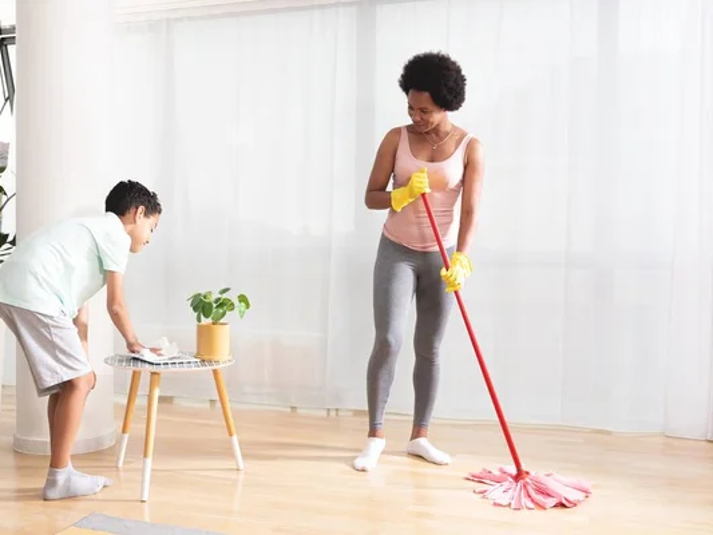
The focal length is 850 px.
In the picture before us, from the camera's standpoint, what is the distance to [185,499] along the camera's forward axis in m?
2.36

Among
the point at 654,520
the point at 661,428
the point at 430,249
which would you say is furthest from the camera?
the point at 661,428

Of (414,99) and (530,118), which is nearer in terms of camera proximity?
(414,99)

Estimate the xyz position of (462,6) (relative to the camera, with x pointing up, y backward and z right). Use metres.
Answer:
(1.04, -3.37, 0.42)

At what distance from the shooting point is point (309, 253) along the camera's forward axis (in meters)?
3.61

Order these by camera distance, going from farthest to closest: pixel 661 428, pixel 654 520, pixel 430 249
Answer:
pixel 661 428
pixel 430 249
pixel 654 520

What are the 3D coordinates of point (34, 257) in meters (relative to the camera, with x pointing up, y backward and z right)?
(0.03, -2.29, -0.88)

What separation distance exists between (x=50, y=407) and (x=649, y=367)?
84.9 inches

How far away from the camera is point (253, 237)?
145 inches

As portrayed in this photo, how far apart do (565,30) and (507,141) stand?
47cm

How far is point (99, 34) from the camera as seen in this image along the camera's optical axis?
2.89m

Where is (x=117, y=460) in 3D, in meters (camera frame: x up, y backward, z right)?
(-0.62, -2.70, -0.77)

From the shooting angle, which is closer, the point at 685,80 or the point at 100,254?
the point at 100,254

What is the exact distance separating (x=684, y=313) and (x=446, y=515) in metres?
1.41

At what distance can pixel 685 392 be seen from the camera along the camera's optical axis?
10.4 ft

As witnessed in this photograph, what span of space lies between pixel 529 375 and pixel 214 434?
1.24 m

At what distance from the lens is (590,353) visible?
3280 mm

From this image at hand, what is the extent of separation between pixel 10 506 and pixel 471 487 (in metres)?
1.31

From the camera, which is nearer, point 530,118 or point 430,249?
point 430,249

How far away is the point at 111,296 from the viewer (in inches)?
91.3

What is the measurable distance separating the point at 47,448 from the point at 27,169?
95cm

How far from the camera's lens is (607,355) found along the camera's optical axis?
326 centimetres

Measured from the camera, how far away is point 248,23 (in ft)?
12.0
